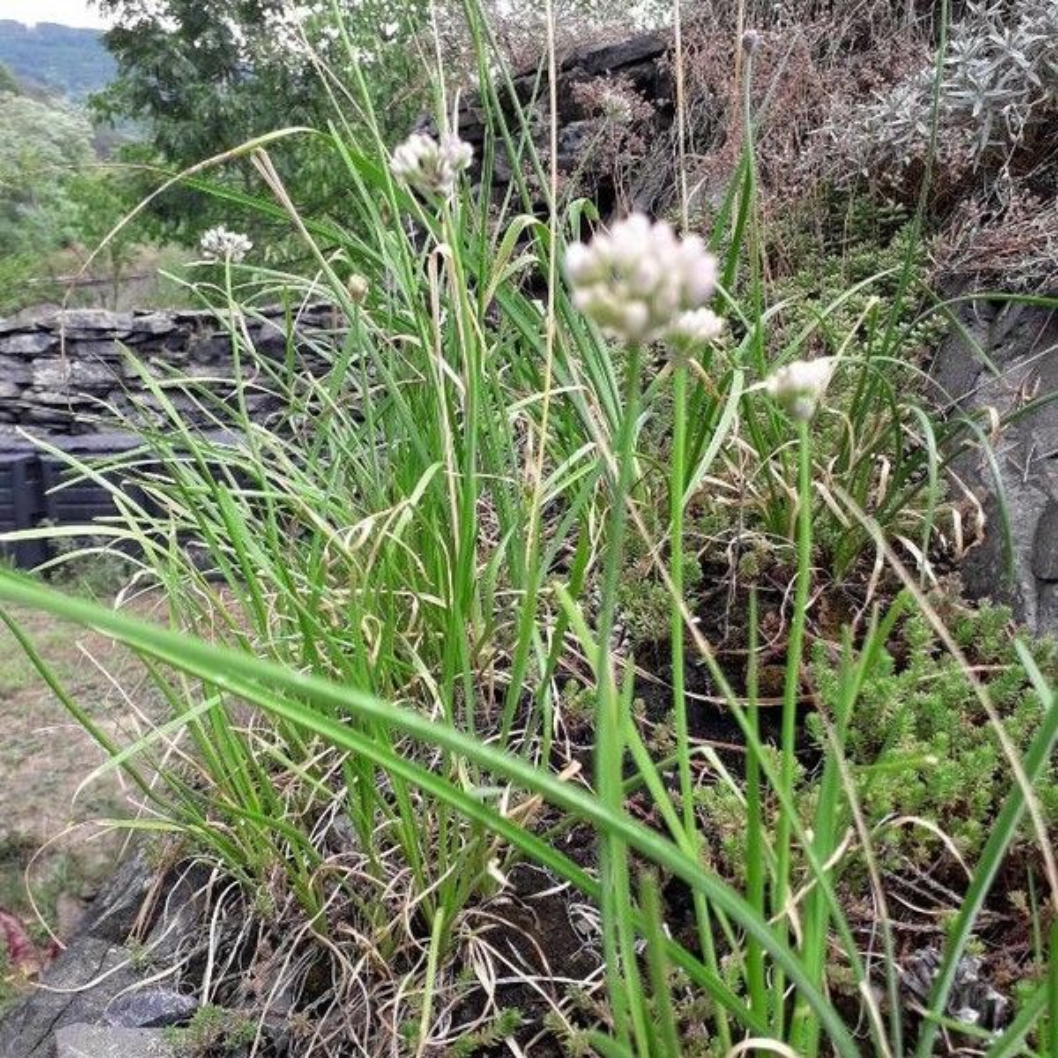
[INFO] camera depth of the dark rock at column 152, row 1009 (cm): 88.1
